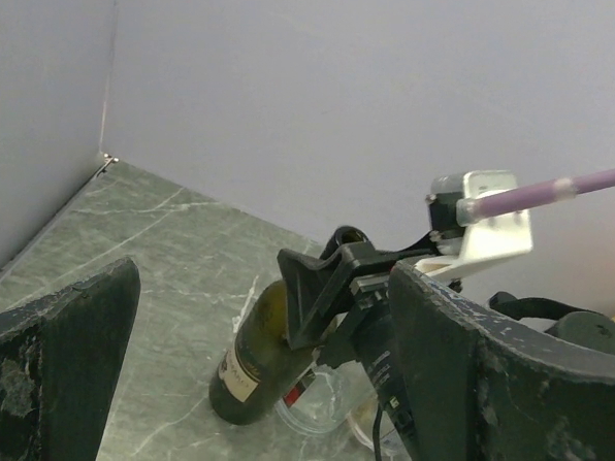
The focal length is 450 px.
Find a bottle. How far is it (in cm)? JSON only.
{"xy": [261, 367], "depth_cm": 39.9}
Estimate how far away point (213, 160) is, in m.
0.705
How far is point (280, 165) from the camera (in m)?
0.686
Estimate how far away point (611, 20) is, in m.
0.483
